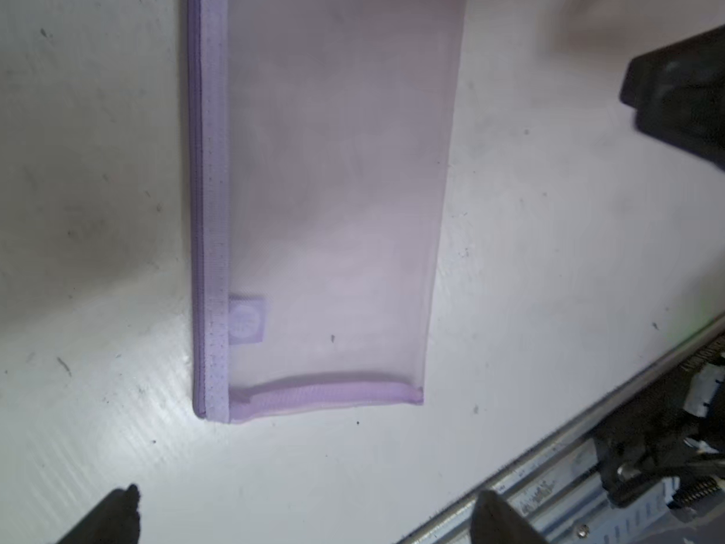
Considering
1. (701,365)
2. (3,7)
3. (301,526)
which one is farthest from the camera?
(701,365)

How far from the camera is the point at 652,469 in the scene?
11.57 inches

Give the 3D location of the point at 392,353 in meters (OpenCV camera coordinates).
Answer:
(0.014, 0.040, 0.204)

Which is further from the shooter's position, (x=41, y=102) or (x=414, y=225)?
(x=414, y=225)

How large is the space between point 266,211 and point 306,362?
0.07 m

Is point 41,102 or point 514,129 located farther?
point 514,129

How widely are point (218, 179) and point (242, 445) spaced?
0.383 feet

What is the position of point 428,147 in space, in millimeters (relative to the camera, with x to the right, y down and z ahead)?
(29, -54, 191)

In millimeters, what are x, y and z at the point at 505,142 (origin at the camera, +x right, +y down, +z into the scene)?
(68, -59, 208)

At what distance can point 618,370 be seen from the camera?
282mm

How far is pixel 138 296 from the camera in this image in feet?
0.49

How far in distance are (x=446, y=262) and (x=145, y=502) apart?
0.18 metres

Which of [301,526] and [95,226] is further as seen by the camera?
[301,526]

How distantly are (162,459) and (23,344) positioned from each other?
0.07 metres

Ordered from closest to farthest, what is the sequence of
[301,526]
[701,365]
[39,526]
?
[39,526] → [301,526] → [701,365]

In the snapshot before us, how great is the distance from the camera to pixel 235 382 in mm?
173

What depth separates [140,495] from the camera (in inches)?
6.45

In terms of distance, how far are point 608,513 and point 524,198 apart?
0.774ft

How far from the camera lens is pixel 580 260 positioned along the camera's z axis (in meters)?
0.25

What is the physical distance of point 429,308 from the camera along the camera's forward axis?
0.684 ft

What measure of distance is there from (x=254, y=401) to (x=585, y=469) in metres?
0.24

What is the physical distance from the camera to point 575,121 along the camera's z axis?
0.734 feet

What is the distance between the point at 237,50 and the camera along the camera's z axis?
0.490ft
